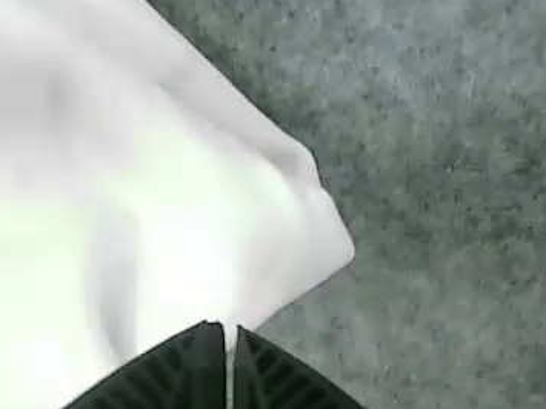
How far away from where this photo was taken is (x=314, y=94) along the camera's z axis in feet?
0.52

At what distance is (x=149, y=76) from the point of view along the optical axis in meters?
0.14

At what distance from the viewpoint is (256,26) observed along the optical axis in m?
0.15

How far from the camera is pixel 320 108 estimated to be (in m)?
0.16

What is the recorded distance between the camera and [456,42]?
0.15 metres

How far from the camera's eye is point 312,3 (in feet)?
0.50

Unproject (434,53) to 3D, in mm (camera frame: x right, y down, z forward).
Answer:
(36, -34, 156)

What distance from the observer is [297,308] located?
0.17 m

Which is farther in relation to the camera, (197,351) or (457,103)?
(457,103)

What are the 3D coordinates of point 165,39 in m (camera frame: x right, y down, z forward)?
(-0.022, -0.034, 0.145)

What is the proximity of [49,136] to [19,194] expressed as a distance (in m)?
0.02

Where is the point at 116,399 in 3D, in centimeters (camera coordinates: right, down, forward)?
(-2.4, 3.0, 10.6)

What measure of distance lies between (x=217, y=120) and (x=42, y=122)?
0.04 meters

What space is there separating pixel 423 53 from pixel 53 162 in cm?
8.5

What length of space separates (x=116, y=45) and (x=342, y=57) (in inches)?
1.93

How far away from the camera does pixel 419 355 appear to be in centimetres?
17.9

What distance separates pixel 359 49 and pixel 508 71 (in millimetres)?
34

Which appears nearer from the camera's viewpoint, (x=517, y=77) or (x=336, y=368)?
(x=517, y=77)

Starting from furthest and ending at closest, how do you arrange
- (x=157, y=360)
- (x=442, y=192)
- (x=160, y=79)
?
1. (x=442, y=192)
2. (x=160, y=79)
3. (x=157, y=360)

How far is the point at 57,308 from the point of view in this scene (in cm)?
15.9

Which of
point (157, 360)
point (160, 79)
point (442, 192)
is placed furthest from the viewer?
point (442, 192)

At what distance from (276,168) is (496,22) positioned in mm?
58
